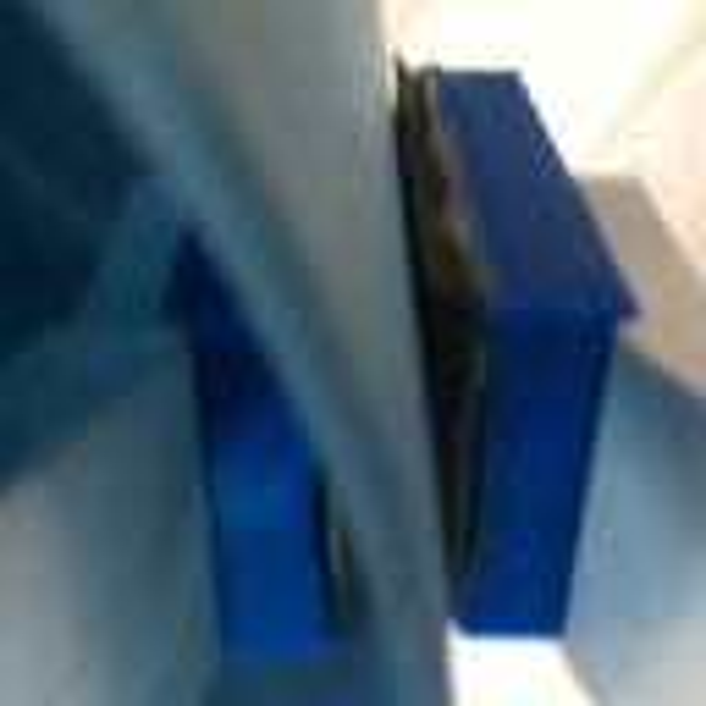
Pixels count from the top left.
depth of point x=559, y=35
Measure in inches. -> Somewhere near 8.9 inches.
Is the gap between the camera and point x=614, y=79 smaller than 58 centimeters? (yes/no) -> yes
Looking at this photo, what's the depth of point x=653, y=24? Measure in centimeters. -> Point x=653, y=24 sits about 22.9 centimeters away.
